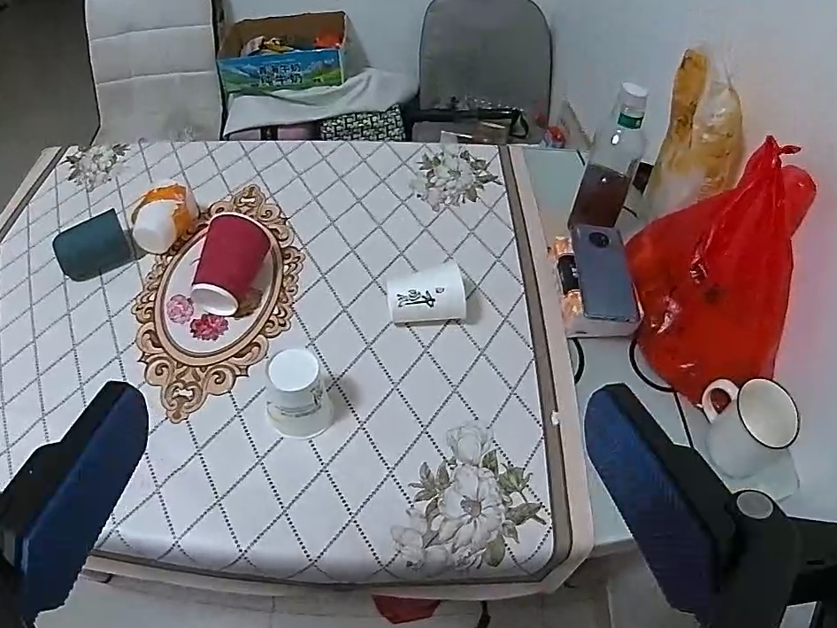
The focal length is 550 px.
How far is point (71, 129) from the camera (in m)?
2.389
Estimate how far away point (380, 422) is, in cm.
61.8
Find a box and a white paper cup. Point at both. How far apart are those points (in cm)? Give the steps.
Box: at (302, 68), depth ≈ 143.2 cm
White paper cup: at (424, 296), depth ≈ 70.2 cm
Gap across the image ≈ 58.4 cm
Depth gap = 143.2 - 70.2 = 73.0 cm
Straight-line distance = sqrt(gap across the image^2 + depth gap^2) = sqrt(58.4^2 + 73.0^2) = 93.5 cm
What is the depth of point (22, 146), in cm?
229.7
